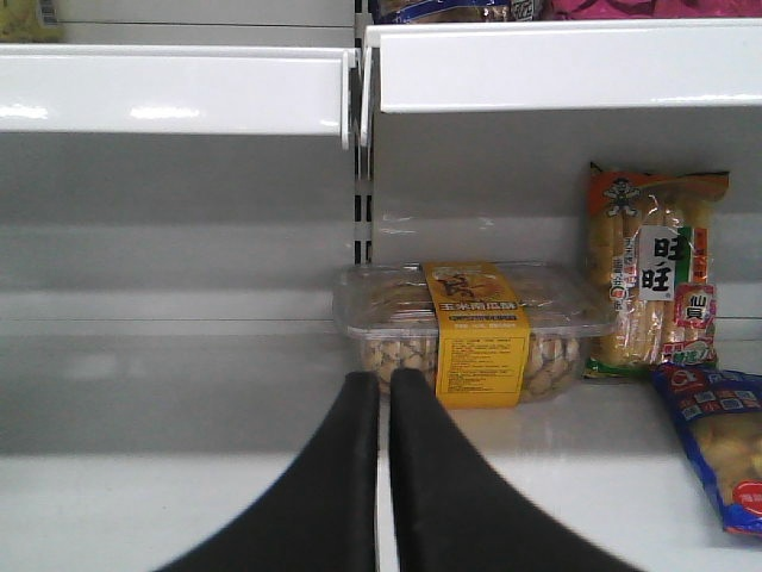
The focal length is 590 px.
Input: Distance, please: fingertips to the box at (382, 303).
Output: 39.4 cm.
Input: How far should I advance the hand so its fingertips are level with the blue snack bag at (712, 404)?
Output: 28.8 cm.
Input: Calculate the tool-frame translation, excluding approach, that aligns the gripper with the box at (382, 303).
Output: 0.6 cm to the right; 14.5 cm down.
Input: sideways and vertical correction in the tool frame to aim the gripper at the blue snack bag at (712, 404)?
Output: 26.2 cm to the right; 19.6 cm down.
